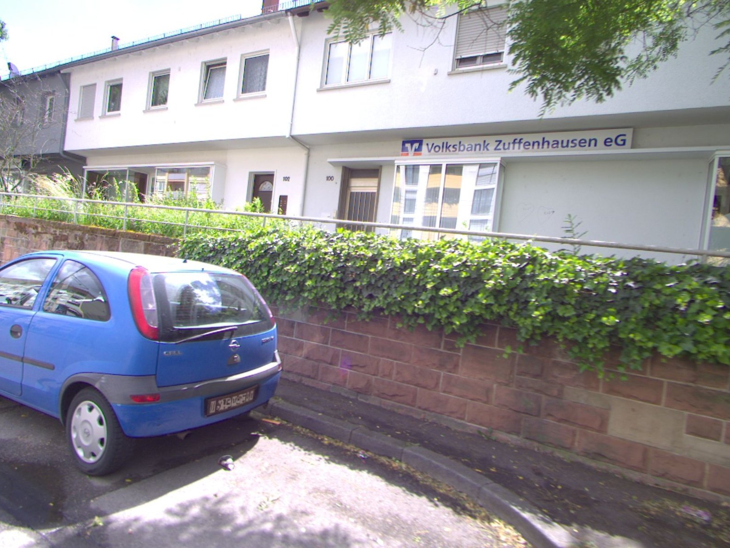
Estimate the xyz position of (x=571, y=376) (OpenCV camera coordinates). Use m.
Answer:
(1.74, 0.83, 3.81)

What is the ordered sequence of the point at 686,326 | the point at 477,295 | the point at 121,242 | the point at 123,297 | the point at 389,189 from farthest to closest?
the point at 389,189, the point at 121,242, the point at 477,295, the point at 686,326, the point at 123,297

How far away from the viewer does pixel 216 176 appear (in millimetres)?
14186

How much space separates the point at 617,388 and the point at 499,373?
36.7 inches

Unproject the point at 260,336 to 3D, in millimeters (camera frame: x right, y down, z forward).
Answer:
(-860, 494, 3664)

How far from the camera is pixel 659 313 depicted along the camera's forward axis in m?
3.41

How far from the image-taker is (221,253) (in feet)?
18.7

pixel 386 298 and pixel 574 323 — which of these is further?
pixel 386 298

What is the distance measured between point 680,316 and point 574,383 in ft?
3.05

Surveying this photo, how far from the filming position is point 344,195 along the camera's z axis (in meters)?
12.4

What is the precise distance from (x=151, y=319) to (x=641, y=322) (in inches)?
140

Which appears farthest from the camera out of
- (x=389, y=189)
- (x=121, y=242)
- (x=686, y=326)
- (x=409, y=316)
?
(x=389, y=189)

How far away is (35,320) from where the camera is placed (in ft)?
10.7

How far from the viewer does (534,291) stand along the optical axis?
3902mm

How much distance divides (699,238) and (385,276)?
7.21 meters

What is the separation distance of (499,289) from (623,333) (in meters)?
0.98

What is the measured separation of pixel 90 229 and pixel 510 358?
7.01 m

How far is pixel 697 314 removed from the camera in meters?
3.27

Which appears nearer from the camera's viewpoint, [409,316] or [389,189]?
[409,316]

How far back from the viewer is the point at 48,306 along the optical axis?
3.30 metres

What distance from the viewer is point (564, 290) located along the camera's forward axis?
12.2 feet

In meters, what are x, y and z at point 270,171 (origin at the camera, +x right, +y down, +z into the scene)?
(-2.84, -2.96, 13.61)

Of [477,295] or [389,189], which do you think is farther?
[389,189]
